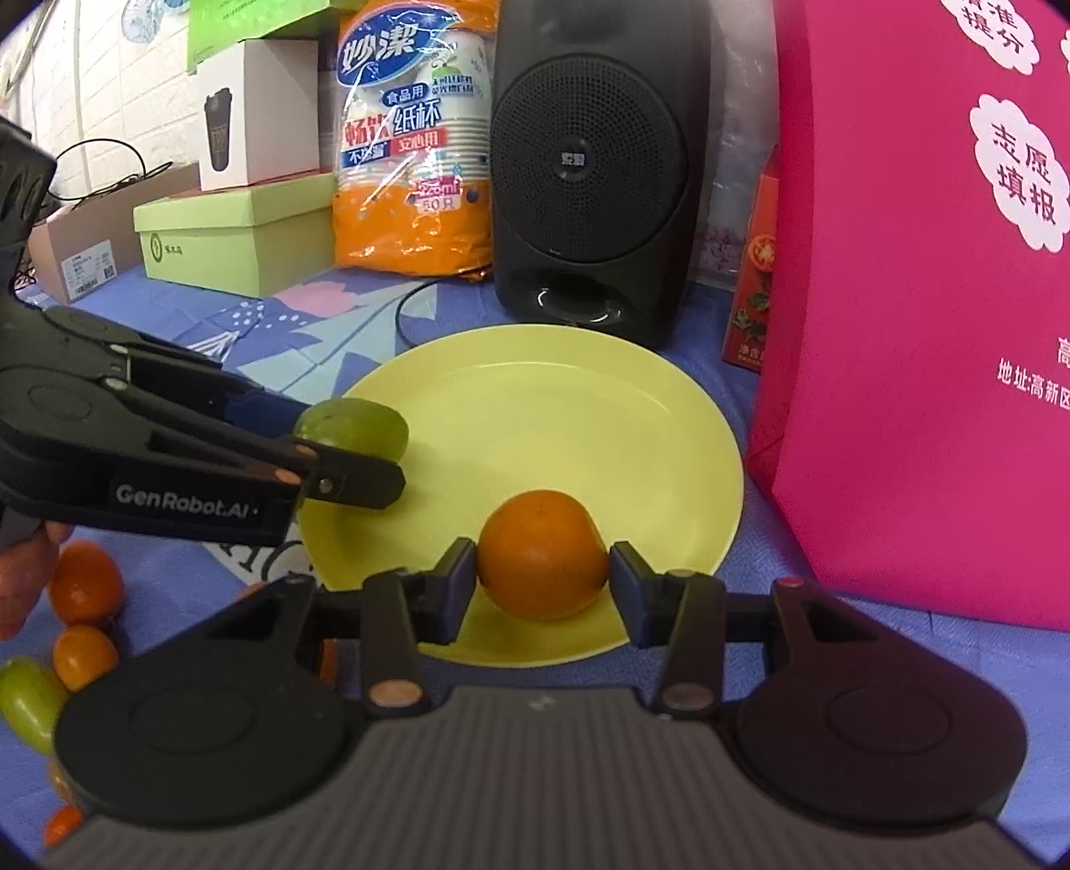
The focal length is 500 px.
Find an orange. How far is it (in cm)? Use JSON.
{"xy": [540, 554], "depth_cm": 12.6}
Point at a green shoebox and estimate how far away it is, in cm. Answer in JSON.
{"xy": [258, 239], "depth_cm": 32.7}
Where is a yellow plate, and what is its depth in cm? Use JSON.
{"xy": [507, 412], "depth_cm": 24.4}
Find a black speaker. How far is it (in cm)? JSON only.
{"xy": [603, 89], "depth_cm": 21.1}
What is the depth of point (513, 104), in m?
0.24
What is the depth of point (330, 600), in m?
0.08
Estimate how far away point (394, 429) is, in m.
0.19
